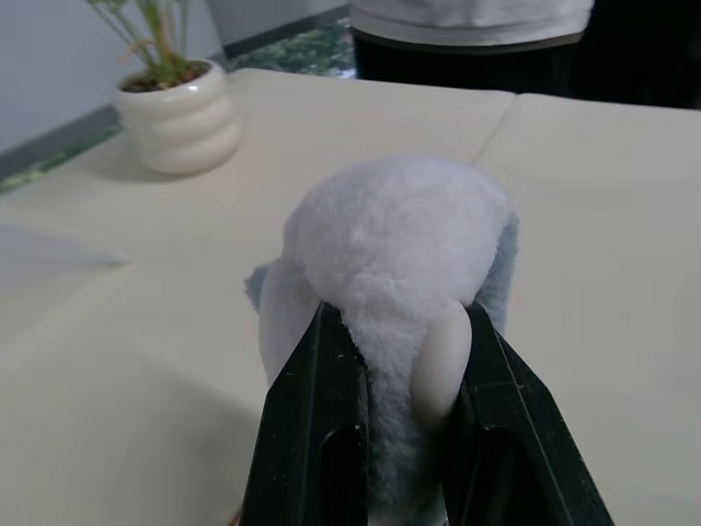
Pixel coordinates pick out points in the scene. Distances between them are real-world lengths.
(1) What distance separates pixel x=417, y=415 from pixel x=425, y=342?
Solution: 1.1 centimeters.
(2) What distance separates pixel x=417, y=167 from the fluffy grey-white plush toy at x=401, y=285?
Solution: 2.7 centimeters.
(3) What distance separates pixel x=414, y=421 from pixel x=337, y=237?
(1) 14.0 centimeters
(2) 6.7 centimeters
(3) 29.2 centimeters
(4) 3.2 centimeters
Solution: (4)
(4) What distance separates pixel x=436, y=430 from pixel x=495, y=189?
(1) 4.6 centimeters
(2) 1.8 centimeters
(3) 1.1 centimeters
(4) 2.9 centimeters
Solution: (1)
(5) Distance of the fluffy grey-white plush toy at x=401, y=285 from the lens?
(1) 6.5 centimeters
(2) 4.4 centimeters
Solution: (1)
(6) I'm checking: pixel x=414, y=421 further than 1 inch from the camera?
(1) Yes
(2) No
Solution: (1)
